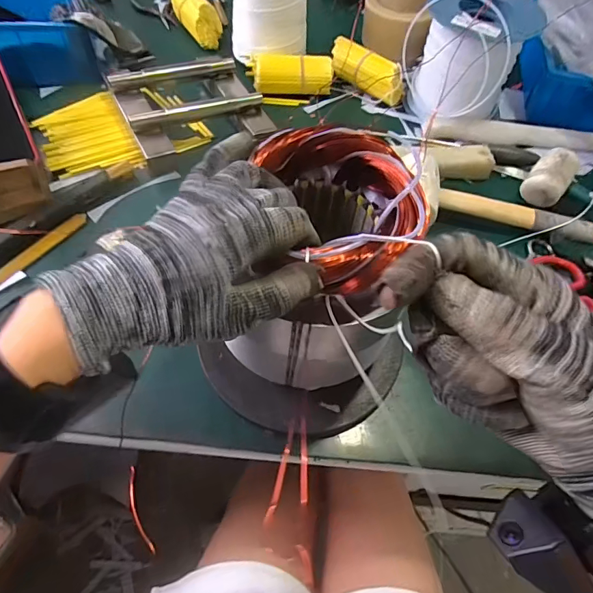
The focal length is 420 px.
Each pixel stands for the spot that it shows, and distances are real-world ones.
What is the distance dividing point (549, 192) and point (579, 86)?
0.619ft

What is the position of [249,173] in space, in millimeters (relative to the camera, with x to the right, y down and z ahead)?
(-28, -72, 249)

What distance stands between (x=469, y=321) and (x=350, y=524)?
0.468 meters

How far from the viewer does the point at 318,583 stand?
0.516 meters

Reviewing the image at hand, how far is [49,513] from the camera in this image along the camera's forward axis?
0.914 m

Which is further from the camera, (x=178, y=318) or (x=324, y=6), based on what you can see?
(x=324, y=6)

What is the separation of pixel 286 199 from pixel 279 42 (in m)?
0.529

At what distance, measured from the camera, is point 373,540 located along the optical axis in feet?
1.725

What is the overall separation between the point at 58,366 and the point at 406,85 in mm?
631

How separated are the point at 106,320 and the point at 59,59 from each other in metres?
0.593

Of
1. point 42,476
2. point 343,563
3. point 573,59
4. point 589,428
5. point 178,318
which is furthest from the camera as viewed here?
point 42,476

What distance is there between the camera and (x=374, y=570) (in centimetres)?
51.3

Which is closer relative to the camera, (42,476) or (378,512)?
(378,512)

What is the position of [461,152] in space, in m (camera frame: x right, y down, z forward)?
(0.218, -0.191, 0.560)

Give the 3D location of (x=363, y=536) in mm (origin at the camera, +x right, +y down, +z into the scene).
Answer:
(84, 301, 530)

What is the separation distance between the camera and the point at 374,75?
63.7cm

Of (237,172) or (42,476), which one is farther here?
(42,476)

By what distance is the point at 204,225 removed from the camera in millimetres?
213

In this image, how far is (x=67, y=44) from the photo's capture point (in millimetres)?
590

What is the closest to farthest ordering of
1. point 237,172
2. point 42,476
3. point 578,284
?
point 237,172 < point 578,284 < point 42,476

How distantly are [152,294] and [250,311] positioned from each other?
47 millimetres

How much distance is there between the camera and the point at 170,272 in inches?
7.92

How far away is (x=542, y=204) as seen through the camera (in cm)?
53.1
